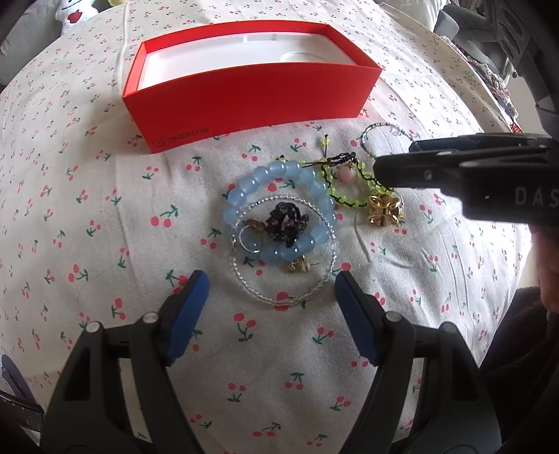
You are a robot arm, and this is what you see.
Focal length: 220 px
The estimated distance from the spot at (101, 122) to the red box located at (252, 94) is 14.2 cm.
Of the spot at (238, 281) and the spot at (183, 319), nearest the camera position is the spot at (183, 319).
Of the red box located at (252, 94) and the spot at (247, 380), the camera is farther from the red box located at (252, 94).
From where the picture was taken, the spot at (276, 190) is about 13.6 cm away.
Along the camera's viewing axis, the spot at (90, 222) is 10.7 cm out.
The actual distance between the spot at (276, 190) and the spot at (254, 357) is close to 10.0 cm.
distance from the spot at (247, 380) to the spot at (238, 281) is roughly 5.8 cm
